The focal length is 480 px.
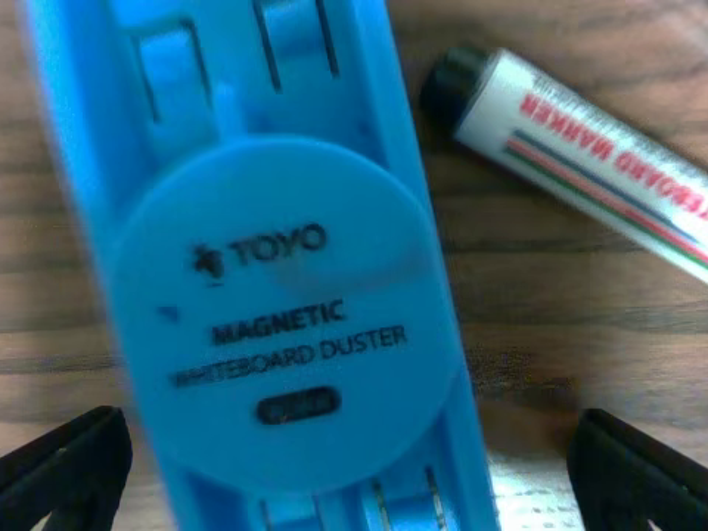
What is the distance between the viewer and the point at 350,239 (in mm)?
70

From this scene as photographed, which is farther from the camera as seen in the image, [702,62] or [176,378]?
[702,62]

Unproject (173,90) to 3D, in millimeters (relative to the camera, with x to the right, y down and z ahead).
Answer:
(-29, -28, 76)

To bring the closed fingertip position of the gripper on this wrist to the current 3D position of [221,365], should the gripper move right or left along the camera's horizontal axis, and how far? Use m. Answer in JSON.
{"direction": "left", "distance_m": 0.017}

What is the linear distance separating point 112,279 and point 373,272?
0.127ft

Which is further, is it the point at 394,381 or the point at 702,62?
the point at 702,62

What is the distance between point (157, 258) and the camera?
71 mm

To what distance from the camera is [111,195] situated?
0.072 meters

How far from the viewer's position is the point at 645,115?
0.094 metres

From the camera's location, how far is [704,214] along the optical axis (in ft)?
0.267

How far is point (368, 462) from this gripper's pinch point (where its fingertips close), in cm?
2.3

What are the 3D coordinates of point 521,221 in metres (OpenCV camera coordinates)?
(0.033, -0.009, 0.095)

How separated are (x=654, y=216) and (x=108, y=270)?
0.092 metres

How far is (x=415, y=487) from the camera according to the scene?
0.084 m

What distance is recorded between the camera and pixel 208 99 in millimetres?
76

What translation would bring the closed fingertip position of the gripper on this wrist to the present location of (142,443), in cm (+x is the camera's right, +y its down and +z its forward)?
(-4.4, 0.5, 0.8)

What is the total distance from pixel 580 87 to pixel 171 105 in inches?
2.98

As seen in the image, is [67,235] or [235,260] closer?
[235,260]

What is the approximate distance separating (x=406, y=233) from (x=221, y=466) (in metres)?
0.045

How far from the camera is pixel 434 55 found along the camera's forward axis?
93 millimetres

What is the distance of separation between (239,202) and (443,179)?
4.3cm

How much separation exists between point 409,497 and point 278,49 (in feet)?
0.260

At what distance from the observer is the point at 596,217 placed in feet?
0.309

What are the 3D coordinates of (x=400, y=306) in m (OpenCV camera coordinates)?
(0.007, 0.006, 0.070)
